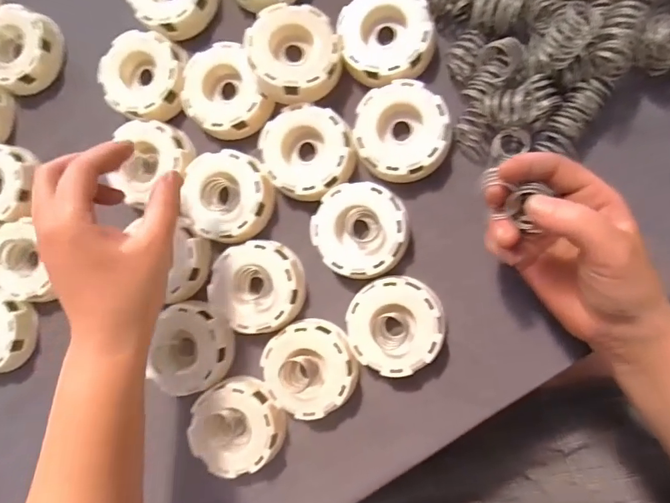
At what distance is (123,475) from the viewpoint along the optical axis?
0.866 ft

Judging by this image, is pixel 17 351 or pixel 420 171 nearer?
pixel 420 171

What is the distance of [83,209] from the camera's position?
267 mm

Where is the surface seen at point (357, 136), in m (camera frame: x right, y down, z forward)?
(0.016, -0.080, 0.318)

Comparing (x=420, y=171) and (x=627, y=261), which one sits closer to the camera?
(x=627, y=261)

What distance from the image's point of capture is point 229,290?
0.339m

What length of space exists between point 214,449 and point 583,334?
0.259 meters

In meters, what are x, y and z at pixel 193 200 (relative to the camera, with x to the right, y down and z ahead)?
(-0.103, -0.037, 0.343)

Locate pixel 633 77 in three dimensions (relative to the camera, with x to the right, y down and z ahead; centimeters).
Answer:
(19.8, -11.6, 29.3)

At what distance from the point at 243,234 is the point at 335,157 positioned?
88 mm

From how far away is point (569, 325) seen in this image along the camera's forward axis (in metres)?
0.264

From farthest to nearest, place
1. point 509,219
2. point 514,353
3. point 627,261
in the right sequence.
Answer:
point 514,353 → point 509,219 → point 627,261

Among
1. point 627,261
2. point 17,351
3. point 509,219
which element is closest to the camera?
point 627,261

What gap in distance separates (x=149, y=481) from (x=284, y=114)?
0.298 m

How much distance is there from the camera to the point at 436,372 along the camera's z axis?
1.042ft

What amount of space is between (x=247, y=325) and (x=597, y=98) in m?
0.277

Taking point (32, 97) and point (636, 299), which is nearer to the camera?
point (636, 299)

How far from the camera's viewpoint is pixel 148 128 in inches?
13.94

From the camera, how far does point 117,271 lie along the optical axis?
26.8 cm

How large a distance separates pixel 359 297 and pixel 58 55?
329 millimetres

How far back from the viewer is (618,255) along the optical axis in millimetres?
214

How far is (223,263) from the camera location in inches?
13.22

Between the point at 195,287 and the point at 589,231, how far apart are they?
272 mm
